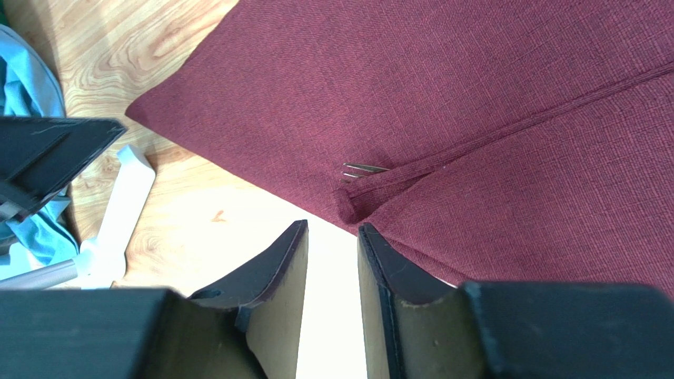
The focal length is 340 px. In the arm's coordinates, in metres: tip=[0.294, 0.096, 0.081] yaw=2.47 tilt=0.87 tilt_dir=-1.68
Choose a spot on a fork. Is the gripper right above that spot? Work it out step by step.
Fork: at (360, 167)
Going straight down, the gripper lands at: (390, 201)
Offset right in the picture ≈ -0.021 m
Offset up in the picture ≈ 0.019 m
Picture right, in the arm's axes = (cos(yaw), sin(yaw)) = (cos(2.47), sin(2.47)) = (-0.783, 0.622)
Picture up, in the arm's axes = (-sin(yaw), cos(yaw)) = (-0.622, -0.783)
Move = offset right × picture right + offset up × picture up = -0.021 × (-0.783, 0.622) + 0.019 × (-0.622, -0.783) = (0.005, -0.028) m
Goal = tip + move = (0.294, 0.096) + (0.005, -0.028) = (0.299, 0.068) m
Distance to move = √(0.005² + (-0.028)²) = 0.028 m
Lined up (within 0.02 m)? 0.028 ≥ 0.02, so no
